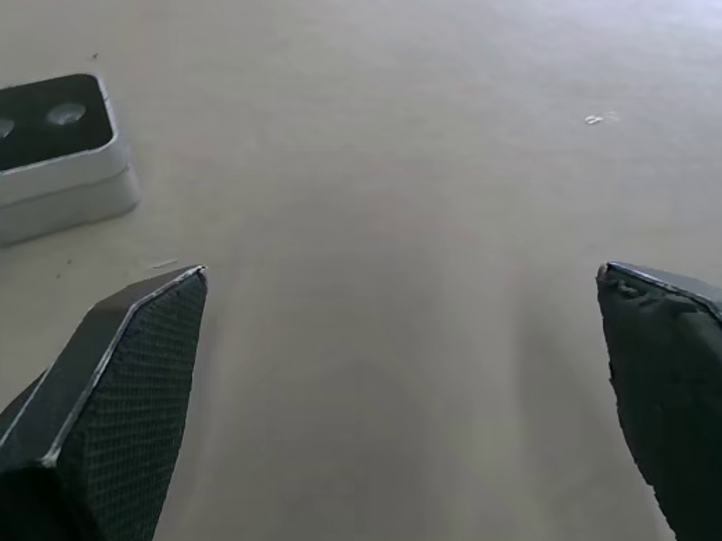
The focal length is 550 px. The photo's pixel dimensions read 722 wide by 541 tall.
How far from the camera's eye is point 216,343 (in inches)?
4.61

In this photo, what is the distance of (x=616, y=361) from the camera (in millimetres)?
93

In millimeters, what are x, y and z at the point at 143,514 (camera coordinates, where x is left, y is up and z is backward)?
(28, -31, -70)

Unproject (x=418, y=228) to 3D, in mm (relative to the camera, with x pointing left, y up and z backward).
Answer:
(-15, 11, -146)

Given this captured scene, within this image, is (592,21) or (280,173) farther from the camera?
(592,21)

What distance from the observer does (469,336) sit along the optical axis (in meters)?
0.123

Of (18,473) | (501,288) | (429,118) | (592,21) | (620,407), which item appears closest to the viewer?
(18,473)

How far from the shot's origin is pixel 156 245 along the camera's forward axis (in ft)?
0.457

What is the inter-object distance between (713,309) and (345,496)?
6.4 centimetres

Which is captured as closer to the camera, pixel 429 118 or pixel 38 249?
pixel 38 249

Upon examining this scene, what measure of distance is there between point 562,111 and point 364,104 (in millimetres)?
66

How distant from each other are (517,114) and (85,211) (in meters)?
0.135

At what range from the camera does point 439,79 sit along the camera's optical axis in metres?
0.193

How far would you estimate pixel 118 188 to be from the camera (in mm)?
141

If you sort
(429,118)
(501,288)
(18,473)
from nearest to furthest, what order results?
(18,473) → (501,288) → (429,118)

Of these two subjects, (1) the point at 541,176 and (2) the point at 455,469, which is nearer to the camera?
(2) the point at 455,469

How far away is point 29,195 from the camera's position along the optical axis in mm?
132

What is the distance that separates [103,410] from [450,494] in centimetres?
6.4

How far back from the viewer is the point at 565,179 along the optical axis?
0.528ft

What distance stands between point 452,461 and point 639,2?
238 millimetres

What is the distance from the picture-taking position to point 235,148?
6.40 inches

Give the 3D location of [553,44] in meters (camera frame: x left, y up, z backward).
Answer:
(-0.076, 0.089, -0.213)

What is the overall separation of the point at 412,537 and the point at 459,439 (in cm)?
2.1
